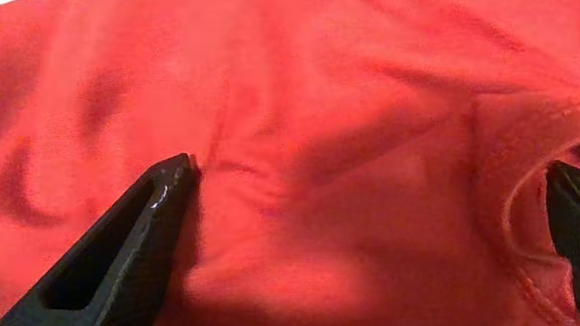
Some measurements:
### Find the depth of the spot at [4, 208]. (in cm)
12.6 centimeters.

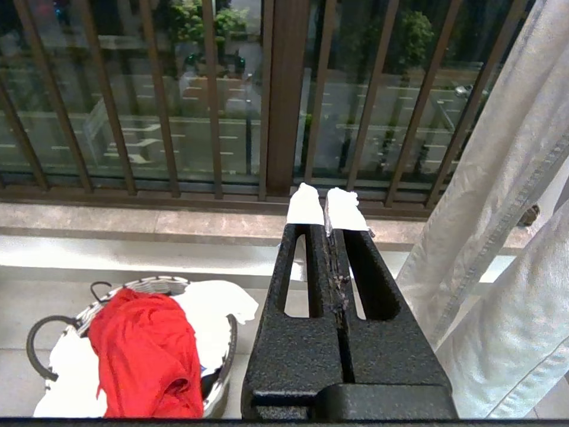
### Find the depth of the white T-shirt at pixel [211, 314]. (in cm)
88.2 centimeters.

